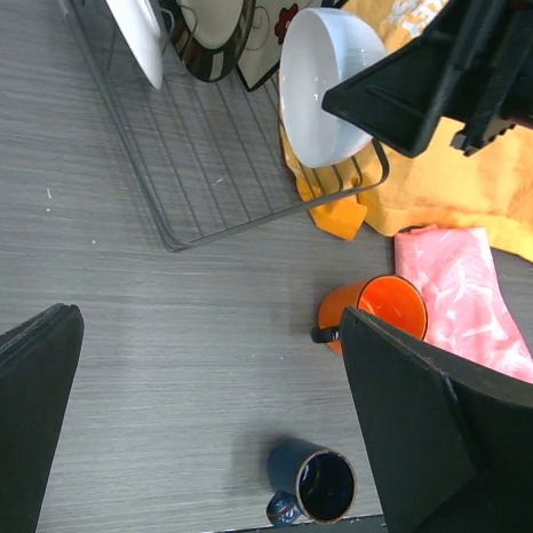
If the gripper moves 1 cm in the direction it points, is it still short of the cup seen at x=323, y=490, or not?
yes
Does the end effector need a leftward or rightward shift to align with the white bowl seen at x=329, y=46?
right
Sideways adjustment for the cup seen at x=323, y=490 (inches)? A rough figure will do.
4 right
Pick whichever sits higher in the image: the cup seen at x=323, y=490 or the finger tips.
the finger tips
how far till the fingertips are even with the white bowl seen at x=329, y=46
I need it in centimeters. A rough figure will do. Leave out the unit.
23
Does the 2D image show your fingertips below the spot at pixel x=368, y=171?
yes
